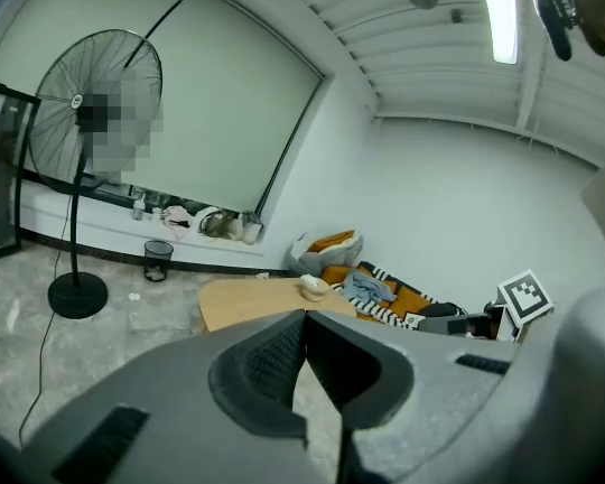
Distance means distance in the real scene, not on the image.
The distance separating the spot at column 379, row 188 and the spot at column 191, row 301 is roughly 2.31 metres.
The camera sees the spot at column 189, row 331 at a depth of 0.88 metres.
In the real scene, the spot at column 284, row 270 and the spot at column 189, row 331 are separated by 1.40 metres, point to point.
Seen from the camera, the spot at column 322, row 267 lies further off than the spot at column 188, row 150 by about 0.51 metres.
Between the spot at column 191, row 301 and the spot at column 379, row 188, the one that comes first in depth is the spot at column 191, row 301.
